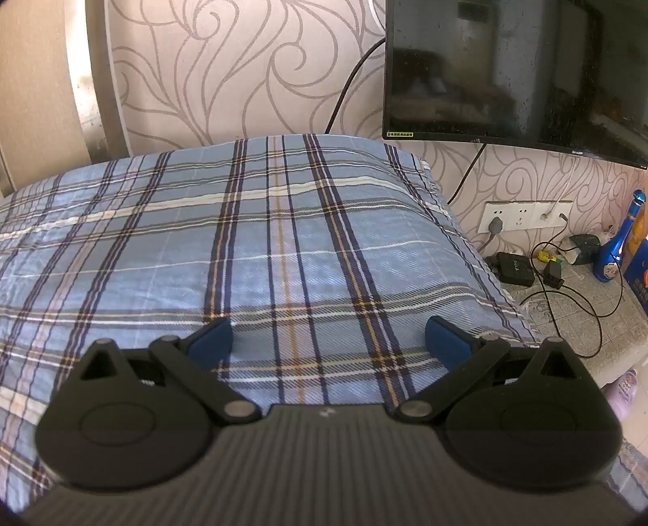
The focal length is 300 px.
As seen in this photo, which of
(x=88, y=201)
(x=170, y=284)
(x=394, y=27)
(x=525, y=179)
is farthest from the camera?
(x=525, y=179)

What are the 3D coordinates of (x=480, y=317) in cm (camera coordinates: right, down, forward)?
(8.7, 4.0, 15.5)

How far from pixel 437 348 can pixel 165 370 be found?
11.2 centimetres

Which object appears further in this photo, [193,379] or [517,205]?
[517,205]

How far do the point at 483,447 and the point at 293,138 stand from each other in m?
0.36

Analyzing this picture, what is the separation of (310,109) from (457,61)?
252 millimetres

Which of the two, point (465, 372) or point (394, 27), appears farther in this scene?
point (394, 27)

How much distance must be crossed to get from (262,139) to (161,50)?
272 mm

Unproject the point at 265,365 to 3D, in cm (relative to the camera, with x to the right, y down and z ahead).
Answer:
(-3.0, 5.6, 13.5)

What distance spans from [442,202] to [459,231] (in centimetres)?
6.4

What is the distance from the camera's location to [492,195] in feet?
2.01

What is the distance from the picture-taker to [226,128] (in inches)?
18.47

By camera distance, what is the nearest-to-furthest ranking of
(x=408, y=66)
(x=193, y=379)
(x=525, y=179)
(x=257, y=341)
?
(x=193, y=379), (x=257, y=341), (x=408, y=66), (x=525, y=179)

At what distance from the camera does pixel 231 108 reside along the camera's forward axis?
44.8cm

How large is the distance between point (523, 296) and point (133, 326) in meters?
0.79

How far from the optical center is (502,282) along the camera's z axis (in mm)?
694

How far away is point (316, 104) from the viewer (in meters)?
0.47

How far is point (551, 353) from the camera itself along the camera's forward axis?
6.6cm

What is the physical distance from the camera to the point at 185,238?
218 millimetres

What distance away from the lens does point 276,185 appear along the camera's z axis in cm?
27.6

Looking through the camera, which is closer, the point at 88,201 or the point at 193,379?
the point at 193,379

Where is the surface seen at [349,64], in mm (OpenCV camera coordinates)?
(33, -301, 425)

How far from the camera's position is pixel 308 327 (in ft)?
0.51
